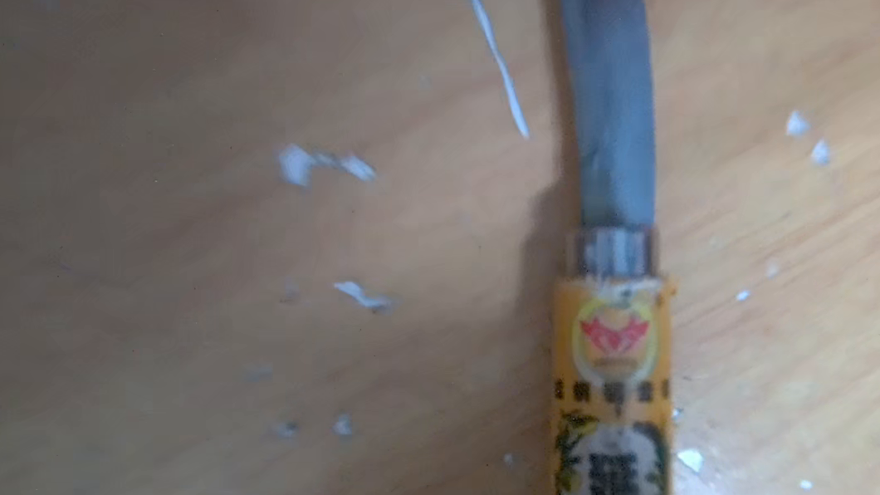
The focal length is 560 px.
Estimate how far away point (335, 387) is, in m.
0.106
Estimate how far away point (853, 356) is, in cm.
11.6
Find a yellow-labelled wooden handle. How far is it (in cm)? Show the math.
Location: (611, 455)
Endpoints: (550, 474), (670, 474)
Apparent size = 670 - 550 = 120 px
Real size ≈ 2.0 cm
Depth = focal length × real size / apparent size = 560 × 2.0 / 120 = 9.3 cm
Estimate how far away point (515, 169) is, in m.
0.105
